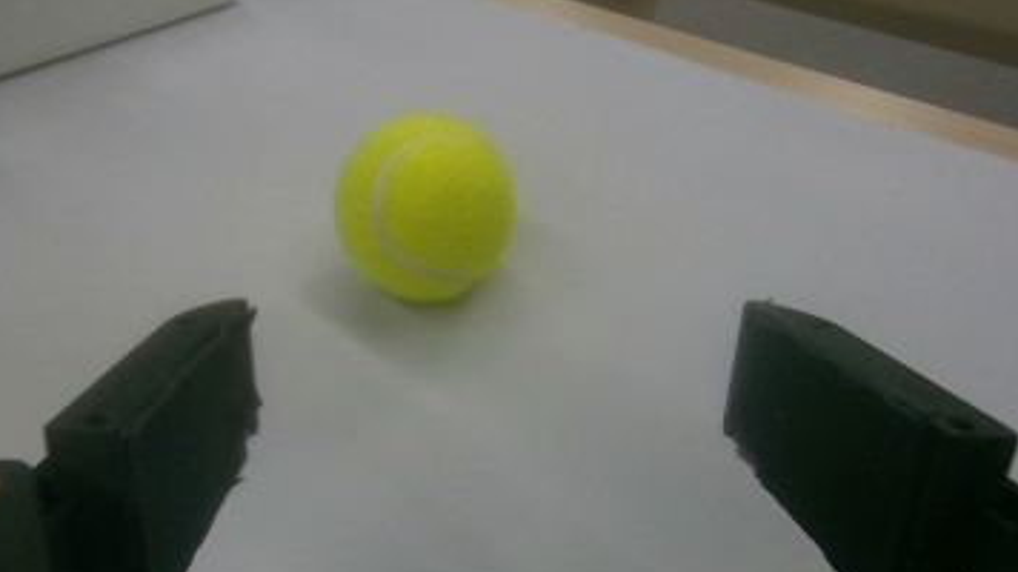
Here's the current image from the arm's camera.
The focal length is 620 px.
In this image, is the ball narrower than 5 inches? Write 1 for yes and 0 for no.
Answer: 1
